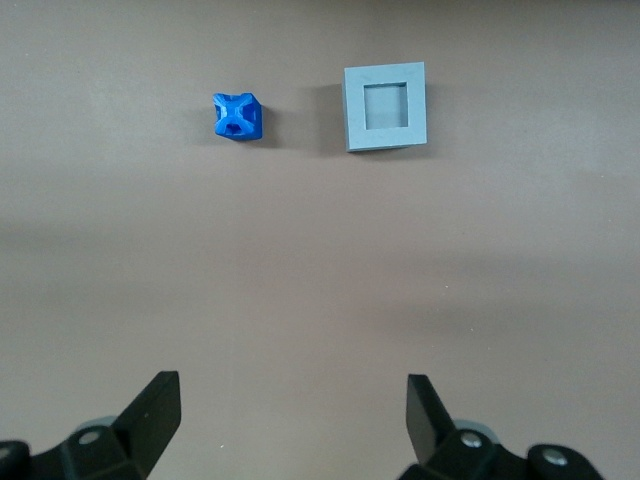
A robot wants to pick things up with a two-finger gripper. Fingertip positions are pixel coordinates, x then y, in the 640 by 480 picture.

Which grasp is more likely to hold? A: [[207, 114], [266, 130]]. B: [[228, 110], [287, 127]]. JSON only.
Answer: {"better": "A", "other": "finger_hits_object"}

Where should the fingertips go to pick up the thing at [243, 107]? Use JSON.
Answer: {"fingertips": [[210, 117], [264, 116]]}

